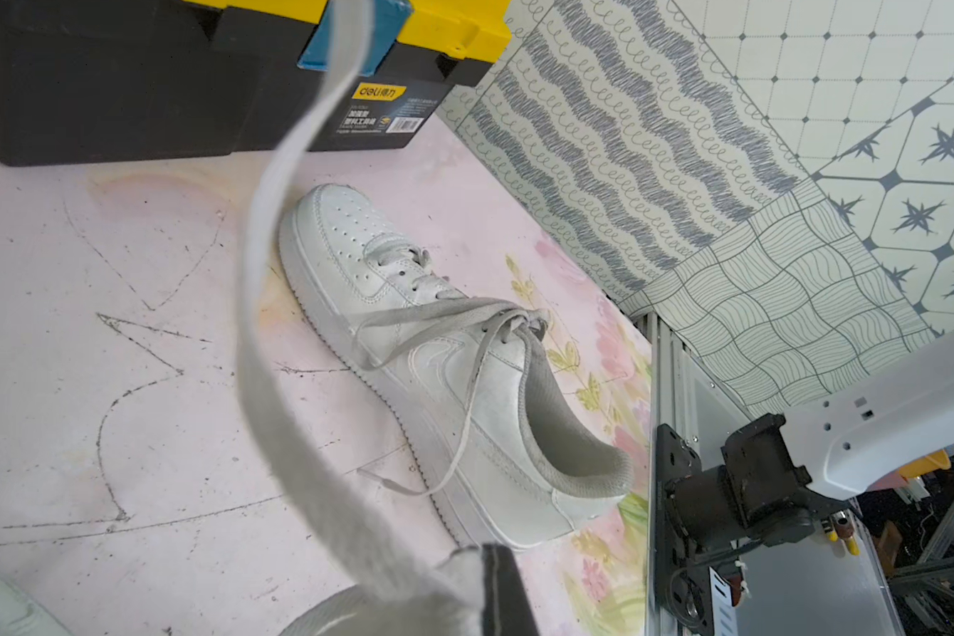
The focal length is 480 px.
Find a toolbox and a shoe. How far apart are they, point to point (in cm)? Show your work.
Toolbox: at (124, 14), depth ≈ 20.8 cm
Shoe: at (447, 352), depth ≈ 29.5 cm
Gap in the image plane ≈ 19.8 cm
Depth gap = 29.5 − 20.8 = 8.7 cm
Straight-line distance = √(gap in the image plane² + depth gap²) = √(19.8² + 8.7²) = 21.6 cm
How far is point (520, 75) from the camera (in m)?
0.628
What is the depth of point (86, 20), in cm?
20.1
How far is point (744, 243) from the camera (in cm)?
65.3
